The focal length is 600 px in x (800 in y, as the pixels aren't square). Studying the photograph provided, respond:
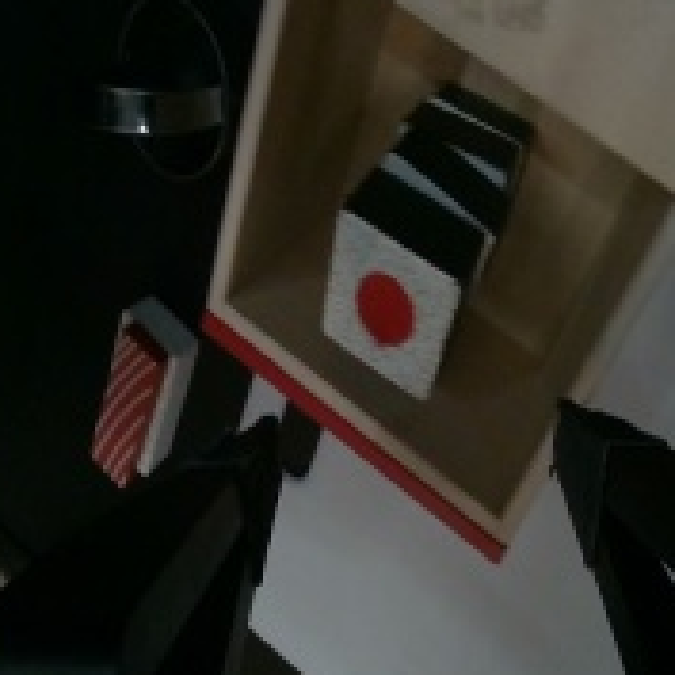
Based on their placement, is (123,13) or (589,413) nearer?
(589,413)

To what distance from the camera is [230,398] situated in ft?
1.16

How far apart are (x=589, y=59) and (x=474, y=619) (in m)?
0.25

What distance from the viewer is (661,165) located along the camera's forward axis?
0.464ft

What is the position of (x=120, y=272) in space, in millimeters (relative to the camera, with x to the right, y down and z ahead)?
(-127, -28, 361)

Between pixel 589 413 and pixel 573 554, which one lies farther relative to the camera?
pixel 573 554

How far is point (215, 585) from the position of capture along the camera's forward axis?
0.12 meters

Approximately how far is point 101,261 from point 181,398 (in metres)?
0.08

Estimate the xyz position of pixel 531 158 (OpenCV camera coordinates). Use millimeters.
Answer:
(82, -56, 247)

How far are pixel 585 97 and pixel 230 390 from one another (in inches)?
9.78

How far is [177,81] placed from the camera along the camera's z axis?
1.014 feet

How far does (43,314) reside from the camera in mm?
396

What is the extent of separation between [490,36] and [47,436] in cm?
38.2

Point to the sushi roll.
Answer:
[413, 242]

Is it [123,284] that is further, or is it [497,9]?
[123,284]

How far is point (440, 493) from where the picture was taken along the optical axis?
0.633 feet

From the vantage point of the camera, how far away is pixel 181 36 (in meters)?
0.30

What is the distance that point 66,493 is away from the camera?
435 mm
